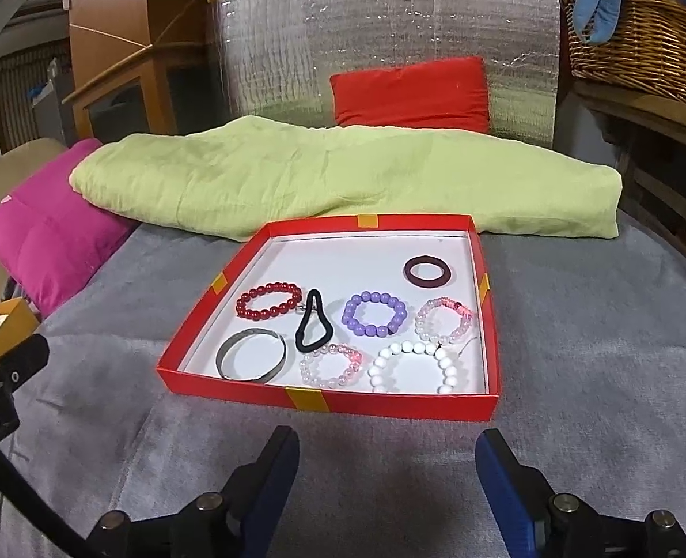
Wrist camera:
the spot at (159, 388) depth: 28.4 centimetres.
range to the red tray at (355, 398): 21.8 centimetres.
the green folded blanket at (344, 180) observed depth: 47.4 centimetres.
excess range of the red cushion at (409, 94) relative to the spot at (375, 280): 46.8 centimetres.
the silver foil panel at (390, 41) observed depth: 82.4 centimetres.
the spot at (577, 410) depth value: 20.3 centimetres.
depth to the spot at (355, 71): 89.5 centimetres.
